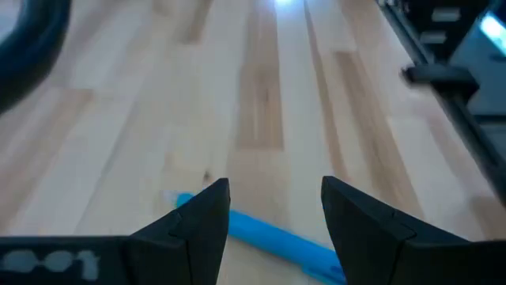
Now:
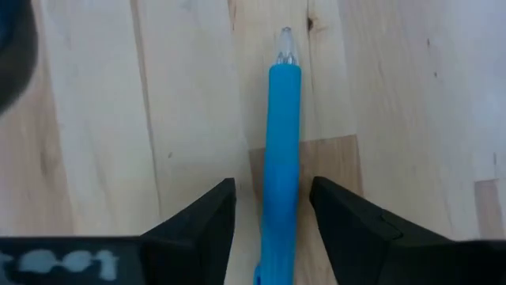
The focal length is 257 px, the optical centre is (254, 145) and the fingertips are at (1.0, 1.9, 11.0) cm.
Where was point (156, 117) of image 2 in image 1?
[93, 204]
